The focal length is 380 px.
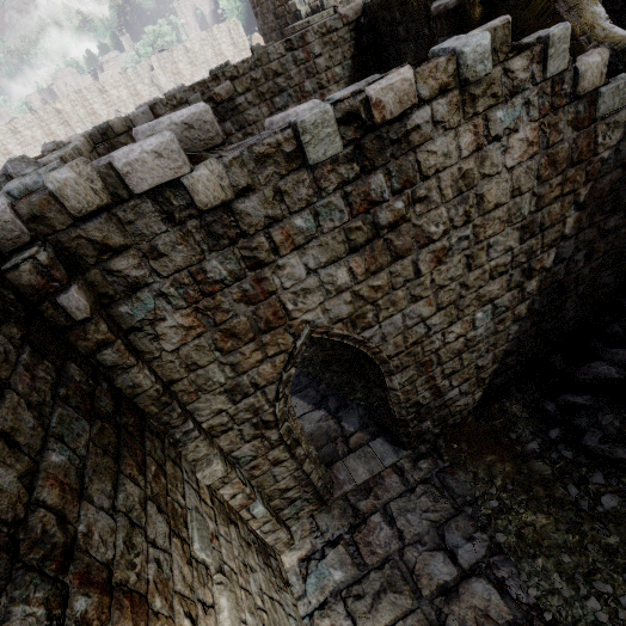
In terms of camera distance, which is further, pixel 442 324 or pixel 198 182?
pixel 442 324

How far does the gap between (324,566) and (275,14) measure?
24810 millimetres

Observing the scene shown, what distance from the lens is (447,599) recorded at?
574 cm

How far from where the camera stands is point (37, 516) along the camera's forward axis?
2449 millimetres

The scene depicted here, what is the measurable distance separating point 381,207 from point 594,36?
5802 mm

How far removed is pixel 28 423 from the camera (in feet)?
9.22

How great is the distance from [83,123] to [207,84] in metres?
40.4

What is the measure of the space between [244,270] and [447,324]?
3559 mm

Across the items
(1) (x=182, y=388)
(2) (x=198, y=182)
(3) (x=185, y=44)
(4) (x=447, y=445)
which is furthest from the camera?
(3) (x=185, y=44)

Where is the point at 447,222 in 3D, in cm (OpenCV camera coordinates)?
(183, -121, 521)

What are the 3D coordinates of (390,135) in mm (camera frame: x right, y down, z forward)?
(880, -1986, 4425)

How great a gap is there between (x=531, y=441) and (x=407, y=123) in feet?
20.1

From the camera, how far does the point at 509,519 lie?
626 centimetres

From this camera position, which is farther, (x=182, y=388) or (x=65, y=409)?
(x=182, y=388)

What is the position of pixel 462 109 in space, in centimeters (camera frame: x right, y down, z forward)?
(178, -238, 460)

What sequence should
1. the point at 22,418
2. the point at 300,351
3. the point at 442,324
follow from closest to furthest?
the point at 22,418 → the point at 300,351 → the point at 442,324

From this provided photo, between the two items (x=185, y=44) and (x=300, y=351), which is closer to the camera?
(x=300, y=351)

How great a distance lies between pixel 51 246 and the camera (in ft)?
12.4

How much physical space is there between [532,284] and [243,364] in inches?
200

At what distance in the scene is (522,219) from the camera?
5687 millimetres

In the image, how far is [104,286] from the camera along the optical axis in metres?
4.13

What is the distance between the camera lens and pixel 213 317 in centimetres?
468

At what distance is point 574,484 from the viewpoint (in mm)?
6233
